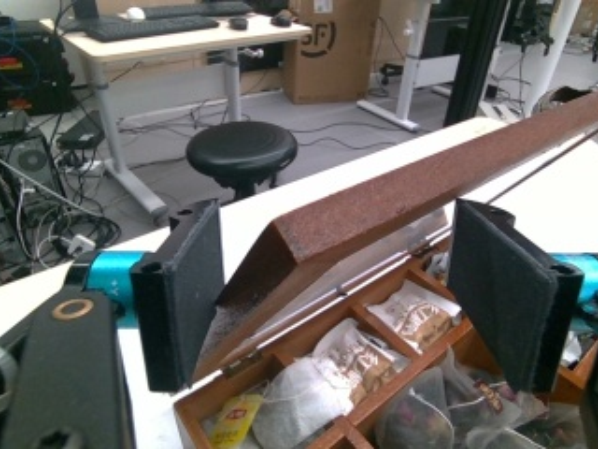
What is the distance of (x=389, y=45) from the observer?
3028 millimetres

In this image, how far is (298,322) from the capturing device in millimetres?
264

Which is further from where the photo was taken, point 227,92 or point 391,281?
point 227,92

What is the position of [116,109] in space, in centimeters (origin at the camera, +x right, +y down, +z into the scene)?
(-77.2, -48.7, 171.5)

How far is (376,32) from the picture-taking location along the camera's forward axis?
2836 millimetres

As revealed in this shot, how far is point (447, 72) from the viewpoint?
240.5 cm

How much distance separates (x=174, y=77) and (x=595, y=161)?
165.4 cm

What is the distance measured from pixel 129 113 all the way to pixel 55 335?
1903 millimetres

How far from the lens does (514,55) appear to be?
331.8 cm

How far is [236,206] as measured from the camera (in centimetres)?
48.9

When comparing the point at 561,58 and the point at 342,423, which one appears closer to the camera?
the point at 342,423

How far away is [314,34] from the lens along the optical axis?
247.8cm

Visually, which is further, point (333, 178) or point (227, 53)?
point (227, 53)

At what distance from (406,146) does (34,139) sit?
1.311 m

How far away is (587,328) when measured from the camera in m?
0.075

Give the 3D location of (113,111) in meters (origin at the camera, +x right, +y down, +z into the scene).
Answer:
(-0.734, -0.446, 1.598)

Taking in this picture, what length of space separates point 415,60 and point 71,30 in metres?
1.705
